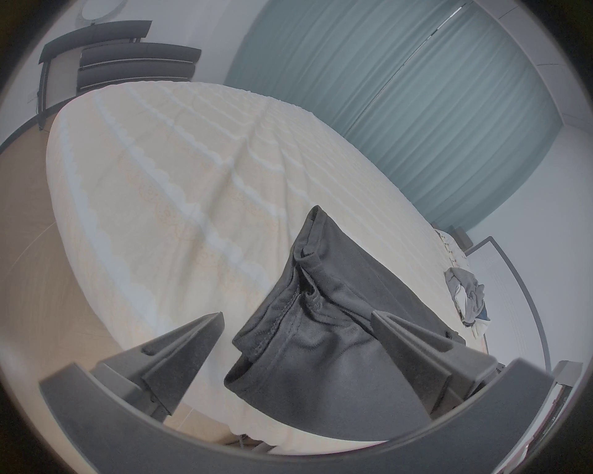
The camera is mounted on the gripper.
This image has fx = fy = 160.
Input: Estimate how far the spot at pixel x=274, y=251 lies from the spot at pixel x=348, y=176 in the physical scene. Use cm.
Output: Straight line: 38.9 centimeters.
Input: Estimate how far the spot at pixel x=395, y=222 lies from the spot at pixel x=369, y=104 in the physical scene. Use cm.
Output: Straight line: 137.3 centimeters.
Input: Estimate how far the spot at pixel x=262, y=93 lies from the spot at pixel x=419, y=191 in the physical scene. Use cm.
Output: Straight line: 196.5 centimeters.
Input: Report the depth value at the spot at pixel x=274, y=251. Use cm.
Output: The spot at pixel x=274, y=251 sits about 15.2 centimeters away.
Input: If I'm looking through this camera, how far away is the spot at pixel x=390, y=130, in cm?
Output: Around 115.5 centimeters.
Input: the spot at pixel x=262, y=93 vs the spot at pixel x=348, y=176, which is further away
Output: The spot at pixel x=262, y=93 is deeper.
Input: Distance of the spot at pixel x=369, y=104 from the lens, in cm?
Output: The spot at pixel x=369, y=104 sits about 110.6 centimeters away.
